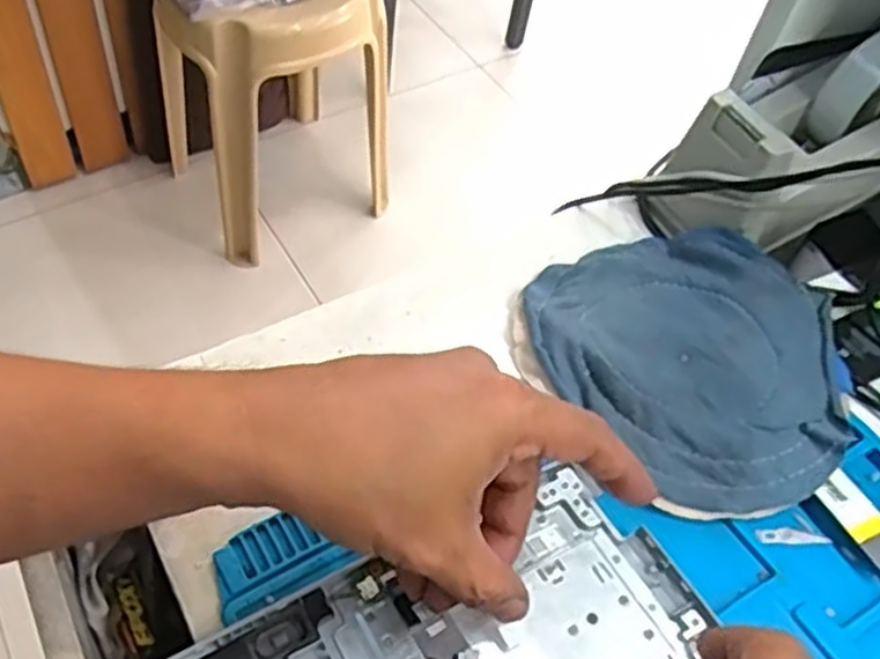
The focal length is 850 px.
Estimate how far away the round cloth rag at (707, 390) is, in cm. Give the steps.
Edge pixels: (537, 368), (844, 368)
Physical span ≈ 15.9 cm
Span in the image = 844 − 537 = 307 px
Depth = focal length × physical span / span in the image = 850 × 15.9 / 307 = 44.0 cm
